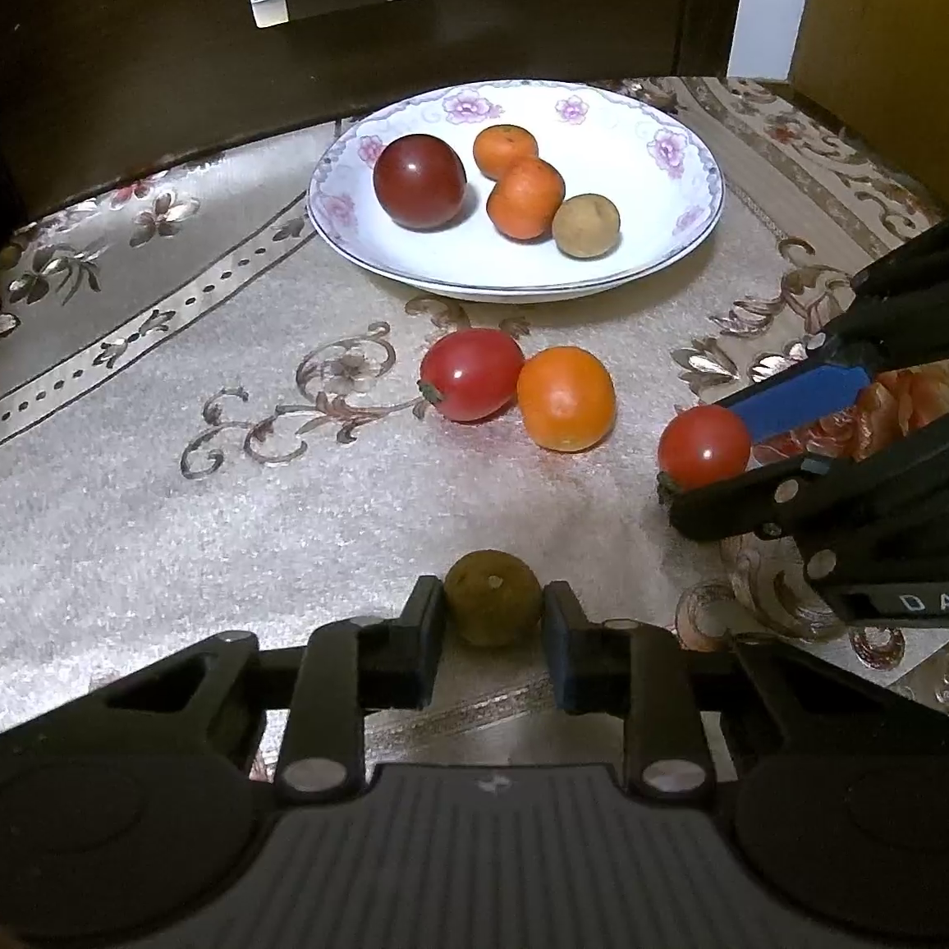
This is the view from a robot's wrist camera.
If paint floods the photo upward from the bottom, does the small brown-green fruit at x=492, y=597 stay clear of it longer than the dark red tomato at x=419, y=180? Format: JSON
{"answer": "no"}
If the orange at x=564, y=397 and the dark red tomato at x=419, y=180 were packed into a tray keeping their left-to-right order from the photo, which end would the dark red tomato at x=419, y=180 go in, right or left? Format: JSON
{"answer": "left"}
